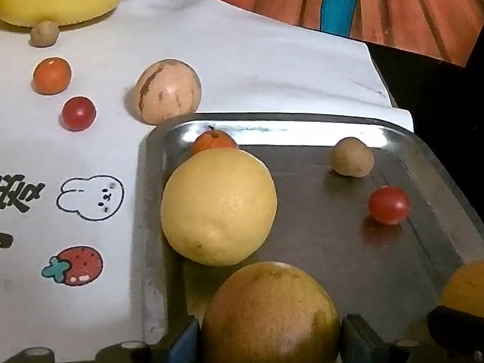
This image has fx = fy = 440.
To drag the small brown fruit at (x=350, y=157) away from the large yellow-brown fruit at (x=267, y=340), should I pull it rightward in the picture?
yes
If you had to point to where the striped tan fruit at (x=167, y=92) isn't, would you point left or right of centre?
right
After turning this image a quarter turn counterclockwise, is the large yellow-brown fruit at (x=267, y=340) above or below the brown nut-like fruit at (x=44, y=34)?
above
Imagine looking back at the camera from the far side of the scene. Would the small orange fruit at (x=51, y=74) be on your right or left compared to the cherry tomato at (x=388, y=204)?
right
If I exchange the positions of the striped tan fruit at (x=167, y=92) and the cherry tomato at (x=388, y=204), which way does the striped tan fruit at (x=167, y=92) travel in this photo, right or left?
right
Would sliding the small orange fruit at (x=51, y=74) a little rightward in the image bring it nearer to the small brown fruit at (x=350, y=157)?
yes
